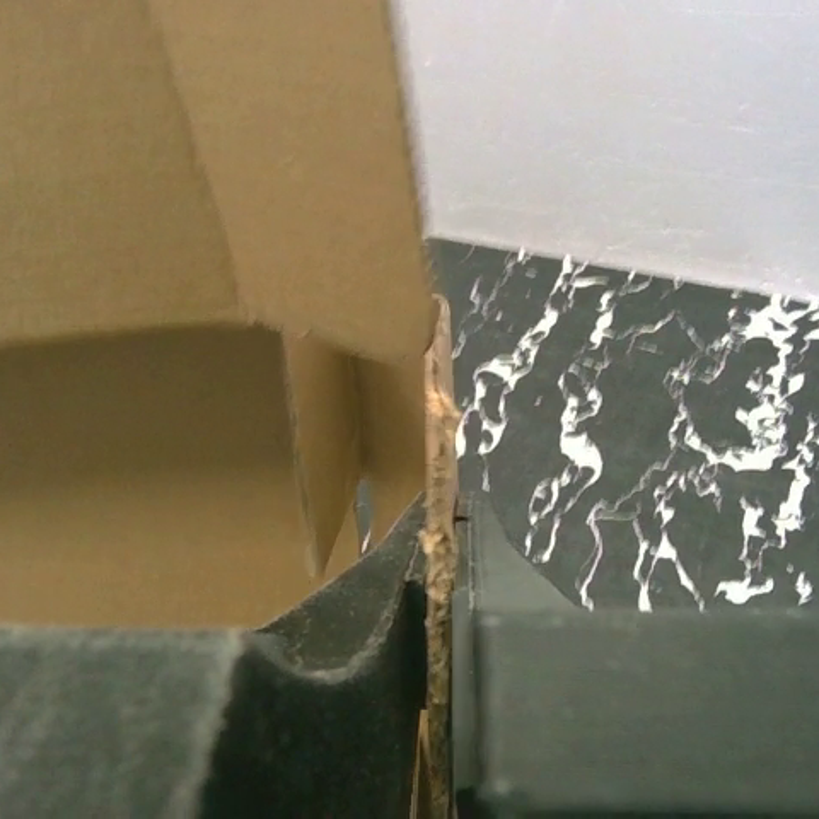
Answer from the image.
Prompt: How far must the fingertips go to be at the box @ (101,314)? [centimeters] Digits only.
Response: 7.2

